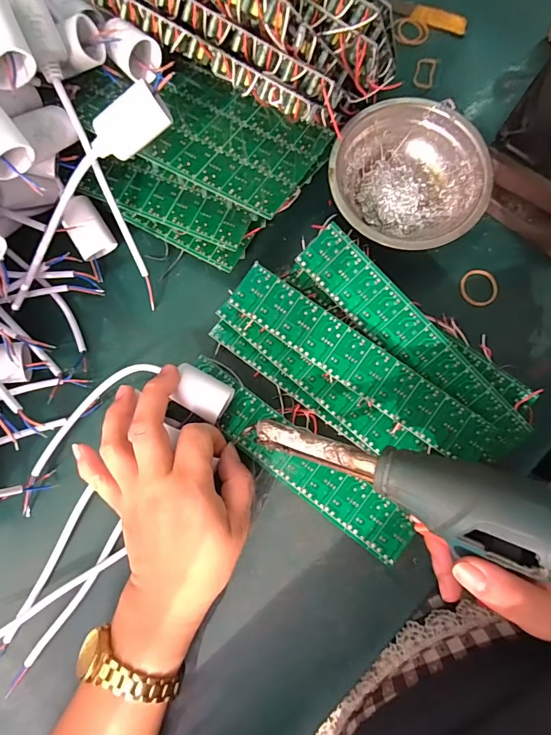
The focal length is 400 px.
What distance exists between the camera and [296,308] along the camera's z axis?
28.8 cm

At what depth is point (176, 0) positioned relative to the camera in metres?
0.283

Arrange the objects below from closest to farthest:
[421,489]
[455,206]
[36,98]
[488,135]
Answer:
[421,489], [36,98], [455,206], [488,135]

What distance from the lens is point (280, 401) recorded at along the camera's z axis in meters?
0.318

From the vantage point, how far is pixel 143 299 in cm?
33.7

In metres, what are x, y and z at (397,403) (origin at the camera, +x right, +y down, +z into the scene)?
(0.085, 0.025, 0.280)

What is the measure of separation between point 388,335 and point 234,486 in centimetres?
15.3

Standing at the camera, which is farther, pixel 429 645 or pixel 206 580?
pixel 429 645

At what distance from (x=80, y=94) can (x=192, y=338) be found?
7.71 inches

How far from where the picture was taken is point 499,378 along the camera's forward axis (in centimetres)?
29.8

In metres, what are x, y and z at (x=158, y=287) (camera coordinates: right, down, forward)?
(-0.099, -0.068, 0.340)

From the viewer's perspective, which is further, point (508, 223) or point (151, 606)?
point (508, 223)

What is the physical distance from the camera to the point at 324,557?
297 mm

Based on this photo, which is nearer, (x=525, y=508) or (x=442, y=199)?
(x=525, y=508)

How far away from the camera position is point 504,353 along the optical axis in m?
0.338

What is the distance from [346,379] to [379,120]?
227 millimetres

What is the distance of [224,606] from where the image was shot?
29.0 cm

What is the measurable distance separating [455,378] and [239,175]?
0.211m

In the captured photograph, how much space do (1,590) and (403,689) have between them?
30.3cm

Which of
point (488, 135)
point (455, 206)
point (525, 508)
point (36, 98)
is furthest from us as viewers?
point (488, 135)

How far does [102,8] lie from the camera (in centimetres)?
29.8

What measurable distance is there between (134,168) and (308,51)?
0.513 ft

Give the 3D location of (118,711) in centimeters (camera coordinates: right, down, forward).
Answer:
(-8.9, 19.5, 22.8)
